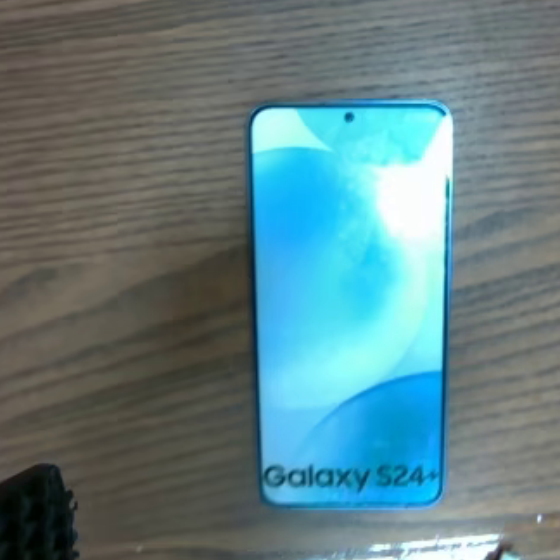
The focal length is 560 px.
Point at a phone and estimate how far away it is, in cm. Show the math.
Pixel: (348, 159)
Endpoints: (350, 102), (350, 507)
Span in pixels = 507 - 102 = 405 px
Physical span ≈ 15.8 cm
Distance = focal length · physical span / span in pixels = 560 · 15.8 / 405 = 21.8 cm
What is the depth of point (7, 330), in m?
0.225
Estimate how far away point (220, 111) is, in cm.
21.2
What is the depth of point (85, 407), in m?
0.230
